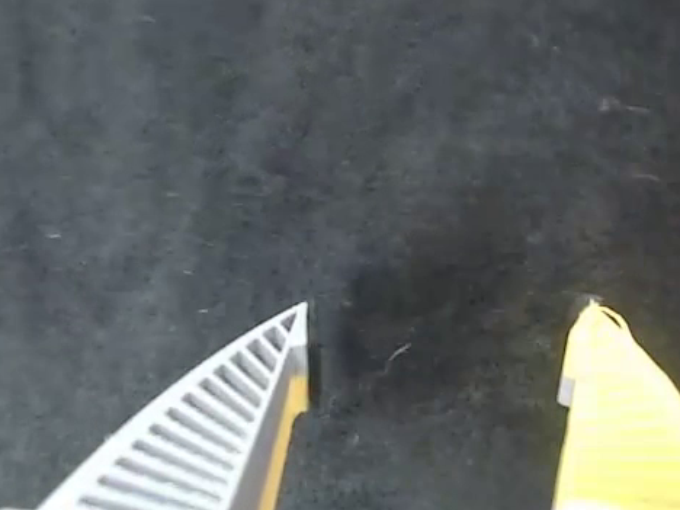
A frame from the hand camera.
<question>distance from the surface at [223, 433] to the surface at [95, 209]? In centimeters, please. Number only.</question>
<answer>5.8</answer>
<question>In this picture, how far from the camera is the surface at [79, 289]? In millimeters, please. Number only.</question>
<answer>133</answer>
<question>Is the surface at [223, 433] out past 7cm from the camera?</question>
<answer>Yes.</answer>
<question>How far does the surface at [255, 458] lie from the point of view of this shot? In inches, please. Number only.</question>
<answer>3.7</answer>
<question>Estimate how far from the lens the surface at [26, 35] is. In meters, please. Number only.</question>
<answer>0.125</answer>
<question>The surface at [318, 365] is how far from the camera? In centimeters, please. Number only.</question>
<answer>13.0</answer>
